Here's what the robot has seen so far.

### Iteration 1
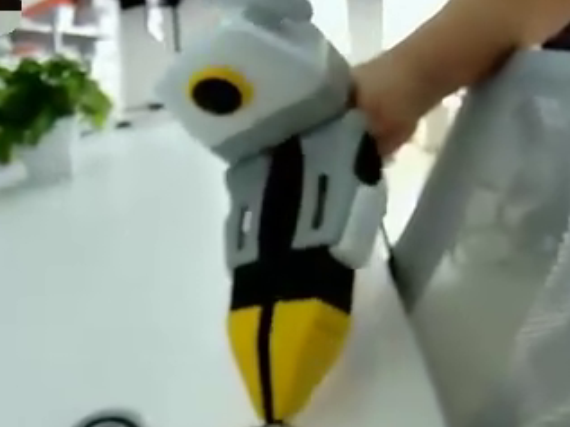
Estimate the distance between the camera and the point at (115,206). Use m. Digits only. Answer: 0.475
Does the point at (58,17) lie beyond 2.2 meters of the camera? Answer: Yes.

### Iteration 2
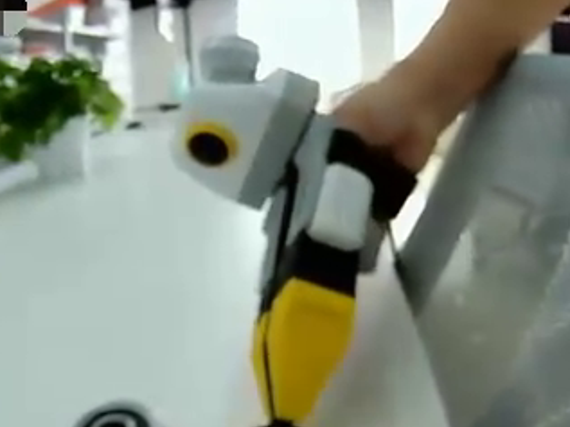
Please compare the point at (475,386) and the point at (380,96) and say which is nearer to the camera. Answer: point at (475,386)
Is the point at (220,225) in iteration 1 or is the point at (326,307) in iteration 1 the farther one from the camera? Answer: point at (220,225) in iteration 1
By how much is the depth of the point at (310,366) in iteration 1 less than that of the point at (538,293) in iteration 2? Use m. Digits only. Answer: 0.037

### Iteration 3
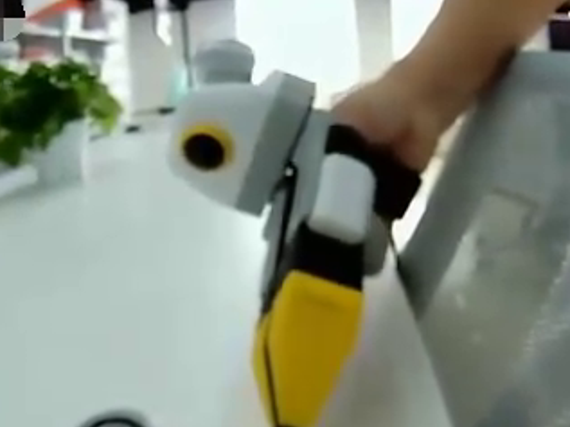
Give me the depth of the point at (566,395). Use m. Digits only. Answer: 0.124
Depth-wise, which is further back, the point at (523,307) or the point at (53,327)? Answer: point at (53,327)
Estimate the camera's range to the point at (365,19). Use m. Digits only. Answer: 4.623
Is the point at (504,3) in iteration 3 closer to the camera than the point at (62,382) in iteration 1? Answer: No.

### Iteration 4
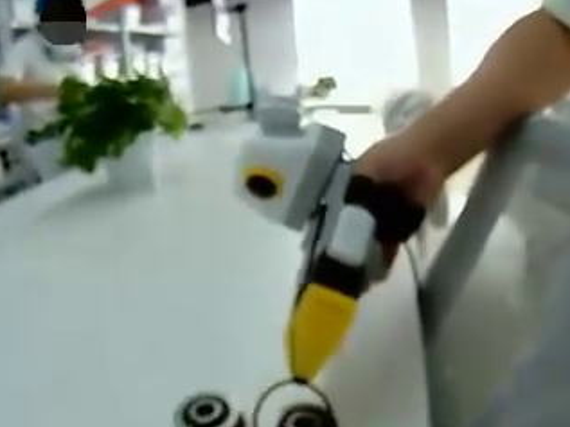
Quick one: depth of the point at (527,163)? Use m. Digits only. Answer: 0.265
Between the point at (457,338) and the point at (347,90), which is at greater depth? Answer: point at (347,90)
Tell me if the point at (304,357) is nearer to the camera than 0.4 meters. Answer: Yes.

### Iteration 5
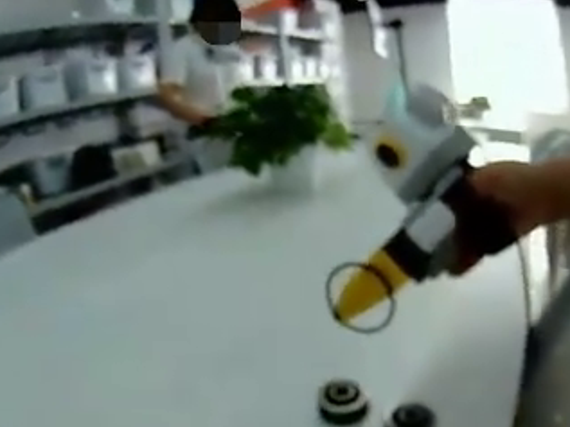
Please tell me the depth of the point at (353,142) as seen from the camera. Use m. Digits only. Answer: 1.978

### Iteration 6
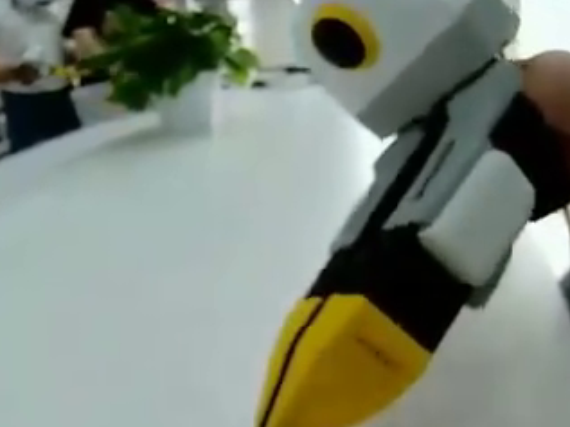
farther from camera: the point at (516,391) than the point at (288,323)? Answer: Yes.
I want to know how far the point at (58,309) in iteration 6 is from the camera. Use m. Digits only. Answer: 0.225
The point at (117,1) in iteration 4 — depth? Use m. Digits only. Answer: 3.328
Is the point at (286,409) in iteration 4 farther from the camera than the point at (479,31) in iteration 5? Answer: No.
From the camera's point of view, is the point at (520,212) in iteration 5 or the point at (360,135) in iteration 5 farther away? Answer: point at (360,135) in iteration 5
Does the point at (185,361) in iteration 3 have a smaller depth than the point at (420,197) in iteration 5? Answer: Yes.
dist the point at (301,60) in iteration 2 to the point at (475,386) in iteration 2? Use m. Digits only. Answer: 5.118
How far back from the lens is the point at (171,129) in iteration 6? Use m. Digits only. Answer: 0.802
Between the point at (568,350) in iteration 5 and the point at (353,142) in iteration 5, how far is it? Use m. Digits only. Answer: 1.774
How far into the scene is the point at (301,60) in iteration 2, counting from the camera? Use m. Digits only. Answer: 4.819
